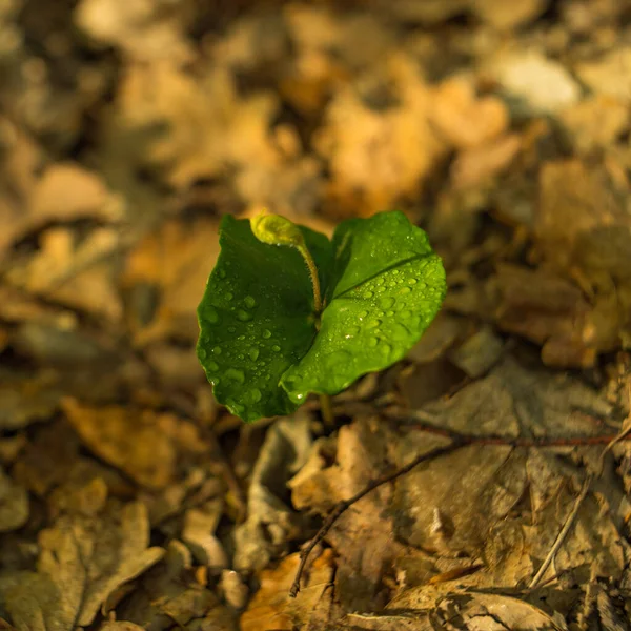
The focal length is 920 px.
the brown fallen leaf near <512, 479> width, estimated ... 45 millimeters
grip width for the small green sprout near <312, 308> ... 47 millimeters
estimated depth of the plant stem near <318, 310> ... 175 millimeters
